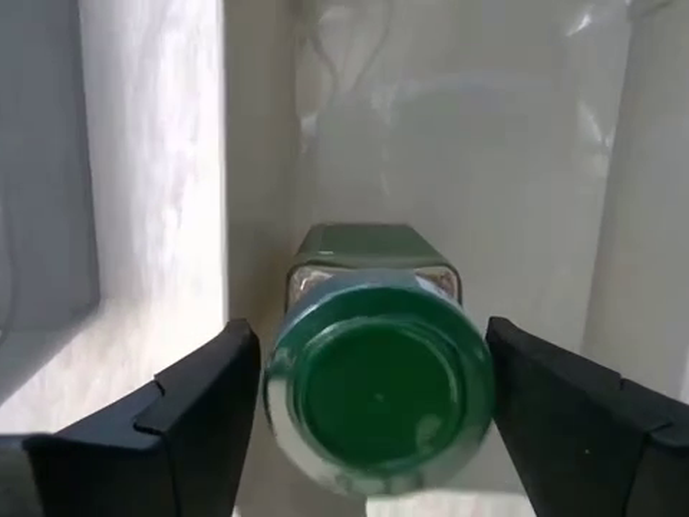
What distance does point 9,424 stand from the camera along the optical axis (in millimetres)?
213

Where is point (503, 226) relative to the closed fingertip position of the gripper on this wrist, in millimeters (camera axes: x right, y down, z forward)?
(58, -33, 80)

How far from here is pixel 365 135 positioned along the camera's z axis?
0.183 meters

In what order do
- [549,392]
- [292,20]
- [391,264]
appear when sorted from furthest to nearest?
[292,20] → [391,264] → [549,392]

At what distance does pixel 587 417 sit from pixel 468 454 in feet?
0.081

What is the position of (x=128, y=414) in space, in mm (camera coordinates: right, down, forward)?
(-29, 21, 62)

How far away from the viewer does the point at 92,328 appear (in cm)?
20.2

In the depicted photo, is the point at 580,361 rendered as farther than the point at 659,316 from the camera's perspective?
No

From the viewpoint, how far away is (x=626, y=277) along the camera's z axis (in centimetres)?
19.6

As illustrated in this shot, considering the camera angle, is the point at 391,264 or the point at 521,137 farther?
the point at 521,137

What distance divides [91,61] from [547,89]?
0.178 m

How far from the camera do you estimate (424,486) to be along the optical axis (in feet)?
0.287

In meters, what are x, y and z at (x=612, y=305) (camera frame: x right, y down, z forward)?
(0.112, 0.020, 0.199)

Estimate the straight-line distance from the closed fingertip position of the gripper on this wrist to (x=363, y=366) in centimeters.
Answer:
2.8

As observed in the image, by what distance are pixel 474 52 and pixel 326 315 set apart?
0.452 ft

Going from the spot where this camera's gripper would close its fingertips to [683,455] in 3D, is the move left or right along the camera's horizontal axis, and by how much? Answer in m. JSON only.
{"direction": "right", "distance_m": 0.033}

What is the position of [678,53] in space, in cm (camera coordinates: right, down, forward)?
(12.5, -7.7, 17.9)

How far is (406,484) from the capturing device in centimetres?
8.7

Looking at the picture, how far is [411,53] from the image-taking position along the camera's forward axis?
0.579ft

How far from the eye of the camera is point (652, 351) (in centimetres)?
20.3

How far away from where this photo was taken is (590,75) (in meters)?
0.177

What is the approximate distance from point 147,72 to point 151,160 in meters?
0.034

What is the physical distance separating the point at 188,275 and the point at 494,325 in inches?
5.44

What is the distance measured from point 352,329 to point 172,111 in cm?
14.4

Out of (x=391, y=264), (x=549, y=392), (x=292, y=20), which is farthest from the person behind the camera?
(x=292, y=20)

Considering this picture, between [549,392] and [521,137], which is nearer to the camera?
[549,392]

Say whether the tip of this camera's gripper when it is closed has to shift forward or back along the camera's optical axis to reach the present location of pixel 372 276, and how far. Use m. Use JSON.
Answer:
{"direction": "back", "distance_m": 0.023}
